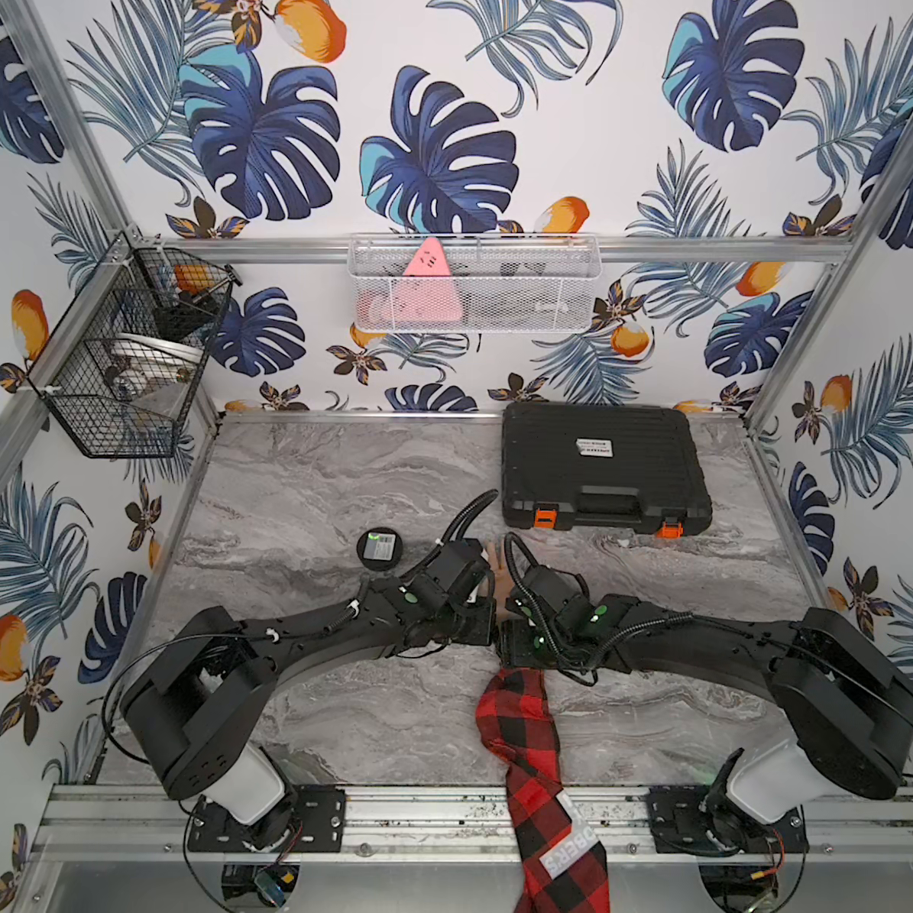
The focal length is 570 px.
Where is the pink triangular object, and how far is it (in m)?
(426, 294), 0.889 m
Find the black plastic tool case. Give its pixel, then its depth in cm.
(623, 467), 106.5 cm
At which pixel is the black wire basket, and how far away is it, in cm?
(118, 377), 85.2 cm
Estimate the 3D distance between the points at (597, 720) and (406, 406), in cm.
75.0
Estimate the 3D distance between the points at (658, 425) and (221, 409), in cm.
94.3
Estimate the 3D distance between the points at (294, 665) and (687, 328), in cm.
96.3
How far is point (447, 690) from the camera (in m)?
0.876
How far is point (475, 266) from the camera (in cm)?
95.5
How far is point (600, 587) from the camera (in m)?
0.995
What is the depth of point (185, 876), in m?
0.703
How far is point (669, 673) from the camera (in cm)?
58.6
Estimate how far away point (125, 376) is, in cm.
84.2
